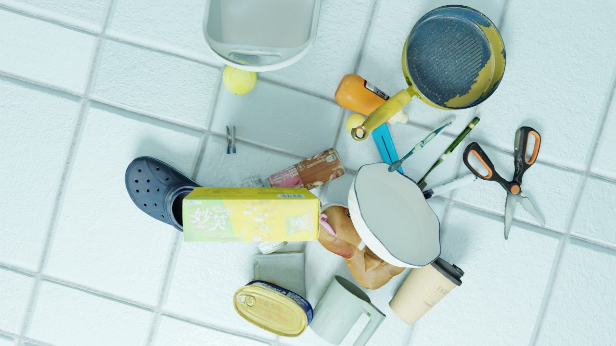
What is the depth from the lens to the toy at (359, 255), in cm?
81.0
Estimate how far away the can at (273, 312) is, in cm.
82.0
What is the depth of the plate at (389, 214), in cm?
78.6
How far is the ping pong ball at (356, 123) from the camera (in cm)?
85.6
